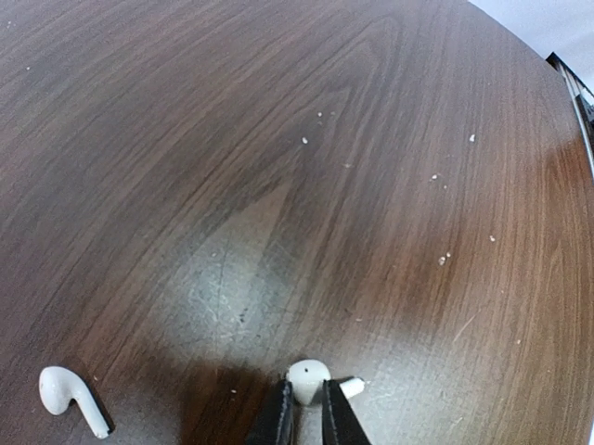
Measured from the fingertips, the white earbud @ <60, 385> is 89 mm away.
